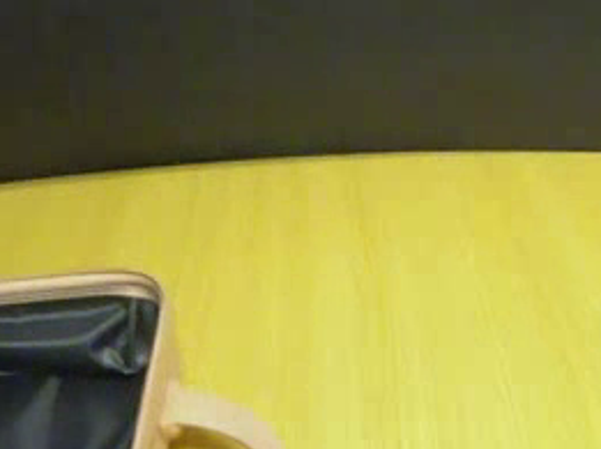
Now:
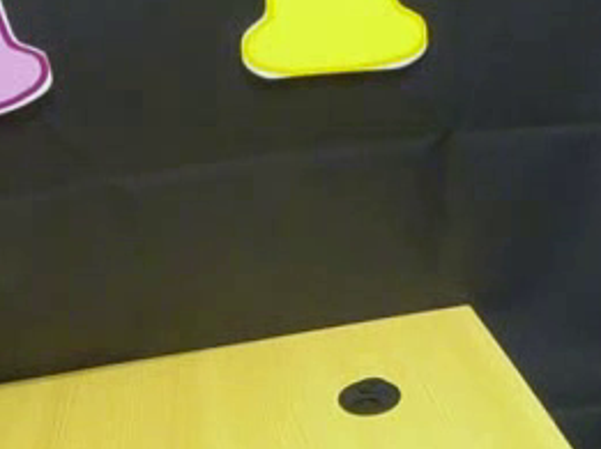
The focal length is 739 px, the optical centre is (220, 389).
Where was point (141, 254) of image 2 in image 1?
[507, 42]
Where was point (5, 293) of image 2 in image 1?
[342, 58]
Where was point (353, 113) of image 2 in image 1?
out of view
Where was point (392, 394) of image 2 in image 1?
out of view
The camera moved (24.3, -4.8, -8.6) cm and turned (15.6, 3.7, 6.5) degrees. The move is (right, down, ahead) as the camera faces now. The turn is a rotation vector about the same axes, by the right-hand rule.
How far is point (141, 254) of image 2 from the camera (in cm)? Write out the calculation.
Match in image 1: (507, 42)
Lens distortion: too large to triangulate
Estimated depth ≈ 68.1 cm
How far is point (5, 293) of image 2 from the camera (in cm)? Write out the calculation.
Match in image 1: (342, 58)
Lens distortion: too large to triangulate
Estimated depth ≈ 68.9 cm
